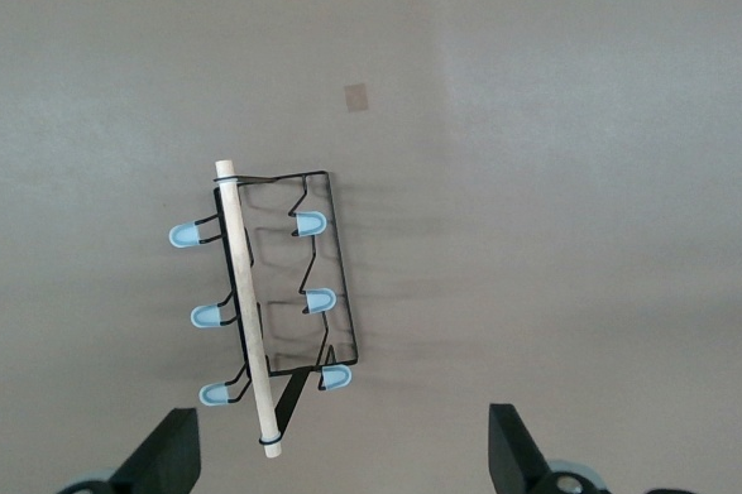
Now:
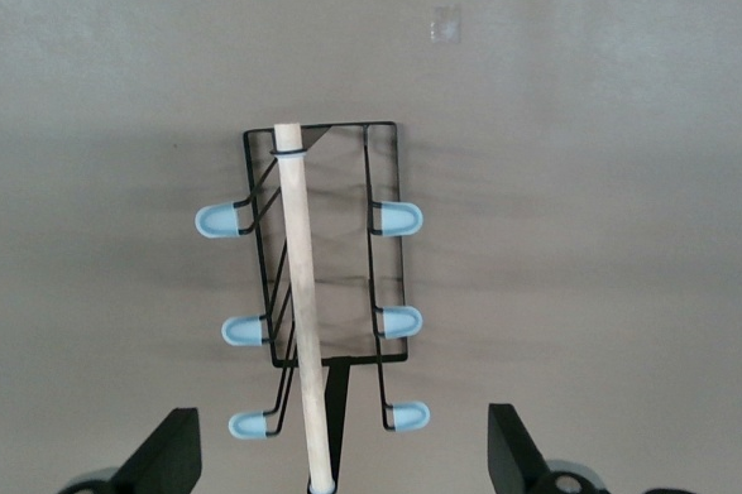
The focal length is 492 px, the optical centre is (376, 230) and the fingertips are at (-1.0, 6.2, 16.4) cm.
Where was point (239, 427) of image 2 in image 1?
[207, 396]
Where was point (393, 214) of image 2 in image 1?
[305, 219]
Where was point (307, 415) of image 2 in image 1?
[252, 372]
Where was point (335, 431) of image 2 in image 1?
[287, 407]
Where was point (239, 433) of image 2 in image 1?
[208, 402]
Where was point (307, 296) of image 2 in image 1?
[245, 277]
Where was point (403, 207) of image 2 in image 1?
[313, 215]
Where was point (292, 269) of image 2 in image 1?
[234, 261]
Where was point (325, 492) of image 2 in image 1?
[272, 438]
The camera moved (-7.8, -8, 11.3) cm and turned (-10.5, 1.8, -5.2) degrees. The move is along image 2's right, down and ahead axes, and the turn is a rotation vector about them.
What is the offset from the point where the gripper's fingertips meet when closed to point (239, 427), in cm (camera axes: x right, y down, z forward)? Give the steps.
Same point in image 1: (207, 396)
Lens distortion: small
Corrected for the turn = (207, 396) rotated by (10.5, -1.8, 5.2) degrees = (187, 286)
Parallax in y = 286 - 427 = -141 px
Pixels from centre = 286 - 230 = 56 px
Depth = (focal length * move down - pixels from centre * move ahead) / parallax = (492 * (-8) - 56 * 11.3) / (-141) = (-3936 - 632.8) / (-141) = -4568.8 / (-141) = 32.4 cm
Right of the camera = (x - centre x) * depth / focal length = (239 - 376) * 32.4 / 492 = -9.0 cm
Down from the camera = (y - centre y) * depth / focal length = (427 - 230) * 32.4 / 492 = 13.0 cm
Offset = (right, down, depth) - fingertips = (-9.0, 13.0, 32.4) - (-1.0, 6.2, 16.4) = (-8.0, 6.8, 16.0) cm
Between the fingers? no
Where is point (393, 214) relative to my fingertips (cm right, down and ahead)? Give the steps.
Same point in image 1: (305, 219)
Lens distortion: small
Corrected for the turn = (305, 219) rotated by (10.5, -1.8, 5.2) degrees = (293, 120)
Parallax in x = 293 - 393 = -100 px
Pixels from centre = 293 - 376 = -83 px
Depth = (focal length * move right - pixels from centre * move ahead) / parallax = (492 * (-7.8) - (-83) * 11.3) / (-100) = (-3837.6 - (-937.9)) / (-100) = -2899.7 / (-100) = 29.0 cm
Right of the camera = (x - centre x) * depth / focal length = (393 - 376) * 29.0 / 492 = 1.0 cm
Down from the camera = (y - centre y) * depth / focal length = (214 - 230) * 29.0 / 492 = -0.9 cm
Offset = (right, down, depth) - fingertips = (1.0, -0.9, 29.0) - (-1.0, 6.2, 16.4) = (2.0, -7.1, 12.6) cm
Between the fingers? no
